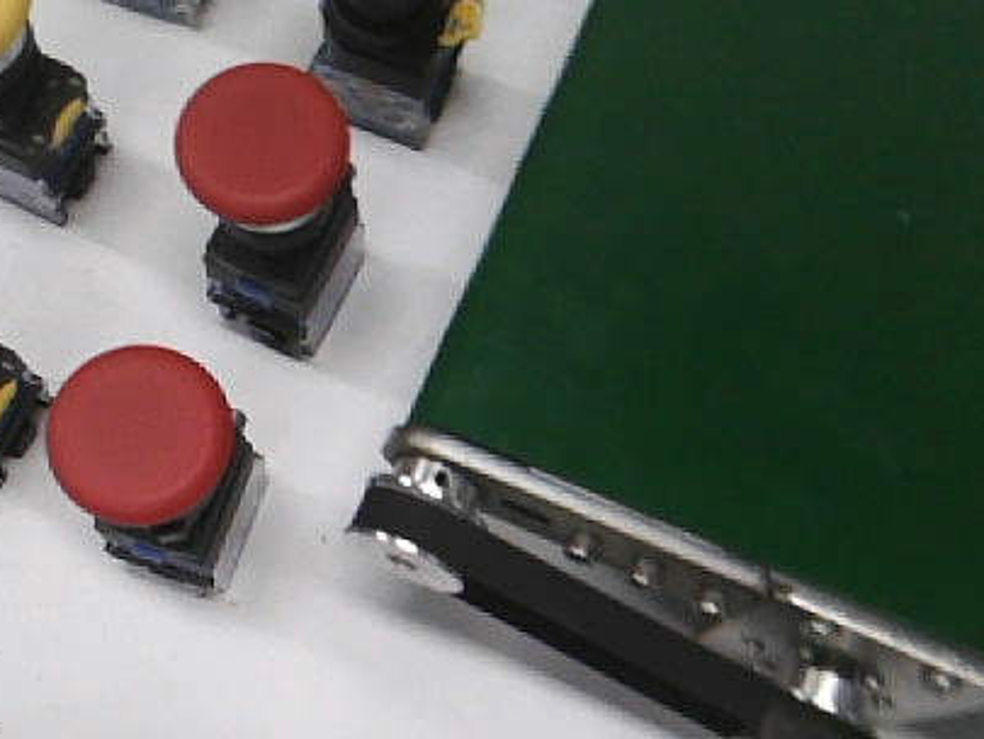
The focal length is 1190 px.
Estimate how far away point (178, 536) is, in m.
0.265
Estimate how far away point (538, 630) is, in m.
0.262
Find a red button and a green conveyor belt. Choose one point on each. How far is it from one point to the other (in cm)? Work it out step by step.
Red button: at (261, 132), depth ~ 26.1 cm
Green conveyor belt: at (805, 297), depth ~ 25.2 cm
Gap in the image plane ~ 12.1 cm
Depth gap = 26.1 - 25.2 = 0.9 cm
Distance = sqrt(gap in the image plane**2 + depth gap**2) = sqrt(12.1**2 + 0.9**2) = 12.1 cm
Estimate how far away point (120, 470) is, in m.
0.242
